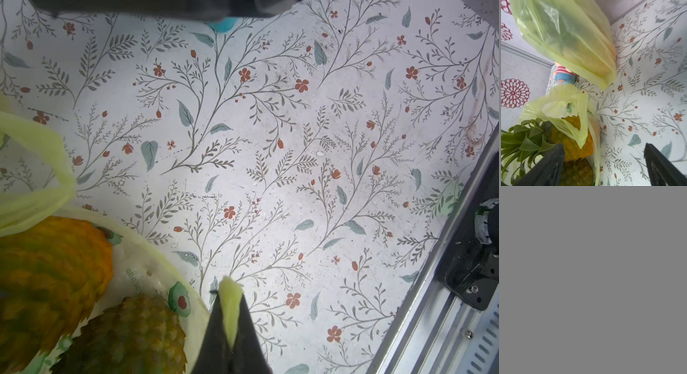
Euclidean distance, fingertips → the pineapple at (572, 144)? In cm, please.
15.1

